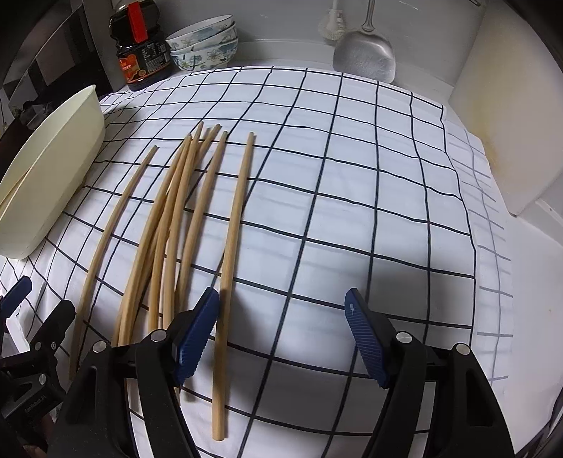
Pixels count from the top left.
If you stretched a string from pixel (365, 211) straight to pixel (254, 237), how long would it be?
Estimated: 8.1 cm.
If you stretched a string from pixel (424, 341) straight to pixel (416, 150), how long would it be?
Estimated: 18.2 cm.
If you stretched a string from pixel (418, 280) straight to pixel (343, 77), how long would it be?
Estimated: 25.0 cm.
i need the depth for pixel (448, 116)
It's 25.5 cm away.
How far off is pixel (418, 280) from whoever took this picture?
It's 12.5 cm away.
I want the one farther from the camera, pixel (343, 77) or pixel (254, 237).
It's pixel (343, 77).
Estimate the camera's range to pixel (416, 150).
Maybe 18.8 cm.
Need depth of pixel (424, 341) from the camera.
About 10.4 cm.
